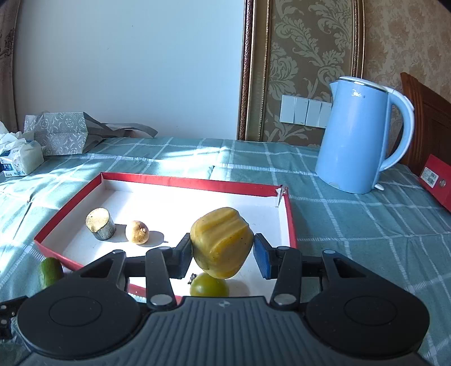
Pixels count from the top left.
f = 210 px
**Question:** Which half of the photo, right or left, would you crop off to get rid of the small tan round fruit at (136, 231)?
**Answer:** Left

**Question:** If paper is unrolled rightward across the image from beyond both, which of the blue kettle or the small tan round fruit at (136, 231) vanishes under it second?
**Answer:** The blue kettle

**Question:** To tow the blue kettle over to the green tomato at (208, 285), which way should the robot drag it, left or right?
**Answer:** Left

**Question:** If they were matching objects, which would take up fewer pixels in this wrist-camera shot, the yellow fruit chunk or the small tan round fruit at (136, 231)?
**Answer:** The small tan round fruit

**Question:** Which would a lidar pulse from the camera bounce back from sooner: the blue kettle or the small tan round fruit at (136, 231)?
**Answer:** The small tan round fruit

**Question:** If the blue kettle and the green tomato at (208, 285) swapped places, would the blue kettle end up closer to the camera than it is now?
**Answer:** Yes

